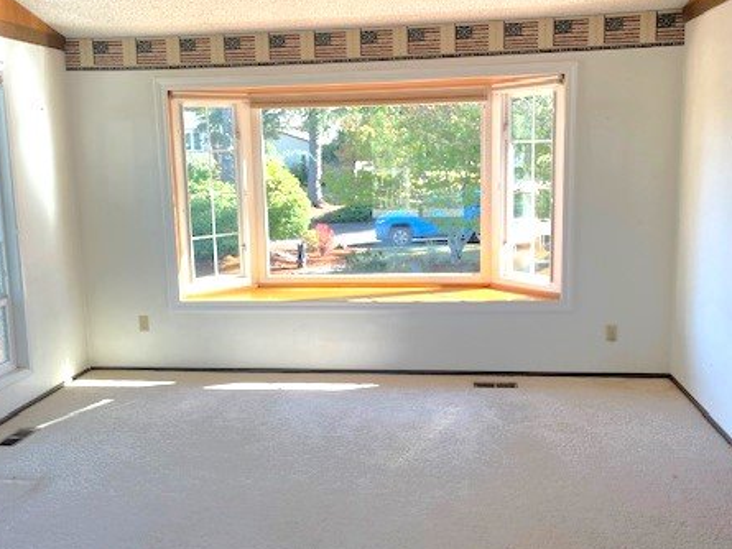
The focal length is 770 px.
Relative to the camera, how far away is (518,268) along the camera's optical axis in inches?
208

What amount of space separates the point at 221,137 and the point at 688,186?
301 centimetres

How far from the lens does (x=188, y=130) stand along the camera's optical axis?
17.0 feet

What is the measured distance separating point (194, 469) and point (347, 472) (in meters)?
0.72

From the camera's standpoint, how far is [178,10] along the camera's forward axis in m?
4.51

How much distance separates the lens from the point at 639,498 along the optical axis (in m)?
3.20

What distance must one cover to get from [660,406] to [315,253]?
2575 mm

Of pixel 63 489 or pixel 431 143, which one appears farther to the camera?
pixel 431 143

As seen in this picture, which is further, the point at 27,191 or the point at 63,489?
the point at 27,191

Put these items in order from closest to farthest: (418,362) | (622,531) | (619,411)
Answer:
(622,531), (619,411), (418,362)

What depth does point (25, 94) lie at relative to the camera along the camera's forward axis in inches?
177

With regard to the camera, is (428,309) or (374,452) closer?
(374,452)

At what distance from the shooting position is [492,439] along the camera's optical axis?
388 cm

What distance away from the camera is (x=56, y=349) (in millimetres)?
4835

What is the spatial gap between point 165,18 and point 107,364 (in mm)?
2349

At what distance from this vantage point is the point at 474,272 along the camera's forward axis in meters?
5.53

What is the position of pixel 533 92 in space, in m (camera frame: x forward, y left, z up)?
(4.97, -1.08, 1.17)

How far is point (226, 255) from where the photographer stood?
5.50 metres

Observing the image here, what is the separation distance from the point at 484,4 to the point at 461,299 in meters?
1.82

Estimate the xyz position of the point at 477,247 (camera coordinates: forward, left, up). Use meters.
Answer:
(5.49, -0.80, 0.19)

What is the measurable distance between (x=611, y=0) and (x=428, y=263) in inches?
82.9

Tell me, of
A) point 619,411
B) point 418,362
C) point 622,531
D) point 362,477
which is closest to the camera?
point 622,531

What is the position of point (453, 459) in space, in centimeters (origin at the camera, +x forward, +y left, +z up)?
(364, -41, -88)
